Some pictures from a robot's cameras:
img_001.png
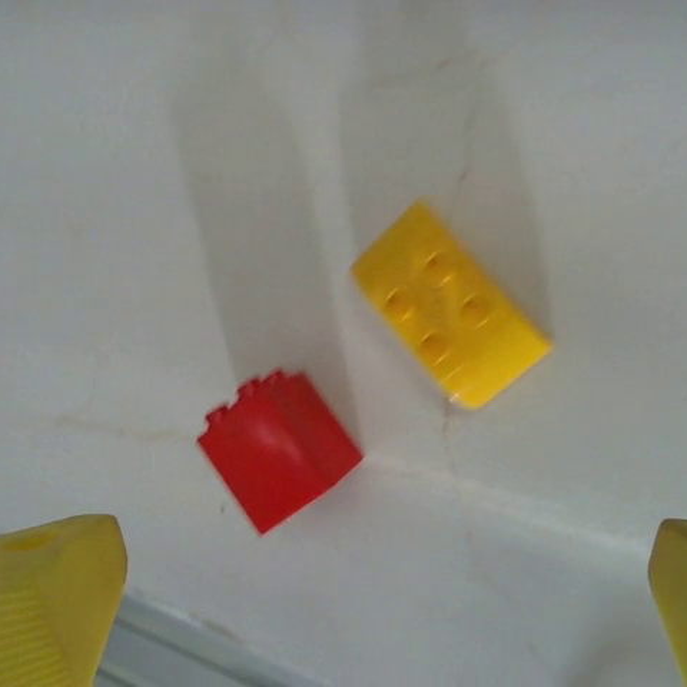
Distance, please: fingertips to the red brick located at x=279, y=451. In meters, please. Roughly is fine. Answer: 0.09 meters
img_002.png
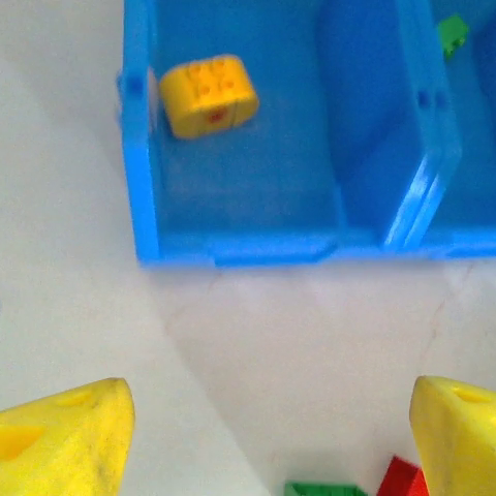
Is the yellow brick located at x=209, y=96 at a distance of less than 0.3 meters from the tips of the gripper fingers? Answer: yep
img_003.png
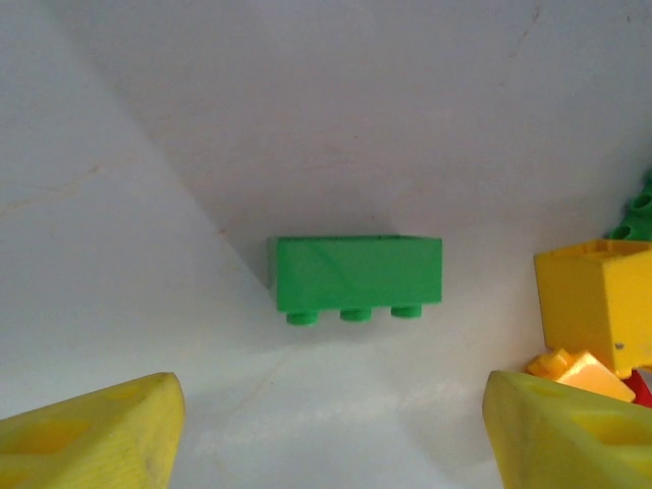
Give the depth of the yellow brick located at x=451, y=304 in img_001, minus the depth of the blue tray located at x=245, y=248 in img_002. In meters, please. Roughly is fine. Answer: -0.07 meters
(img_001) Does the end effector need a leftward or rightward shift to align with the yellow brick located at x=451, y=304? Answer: right
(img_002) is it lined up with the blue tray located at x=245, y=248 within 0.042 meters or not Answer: yep
